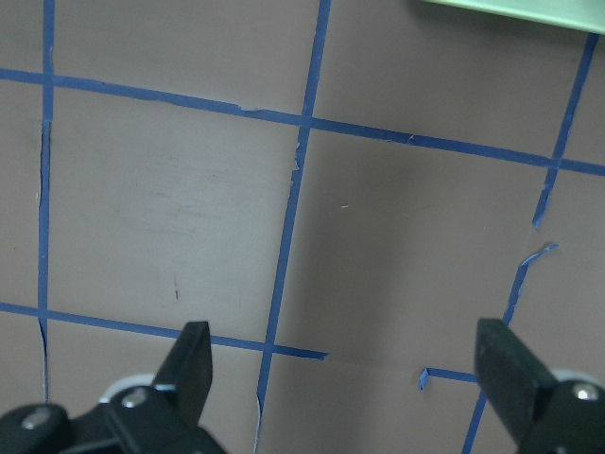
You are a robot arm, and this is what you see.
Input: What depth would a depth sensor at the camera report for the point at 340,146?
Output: 41.4 cm.
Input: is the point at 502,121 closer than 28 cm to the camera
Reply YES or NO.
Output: NO.
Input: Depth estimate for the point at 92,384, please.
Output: 48.0 cm.
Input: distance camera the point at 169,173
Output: 42.1 cm.
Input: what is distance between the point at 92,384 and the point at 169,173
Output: 25.2 cm.
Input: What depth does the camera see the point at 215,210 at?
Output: 43.0 cm.
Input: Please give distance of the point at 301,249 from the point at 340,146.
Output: 10.8 cm.
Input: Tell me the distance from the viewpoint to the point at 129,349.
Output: 46.8 cm.
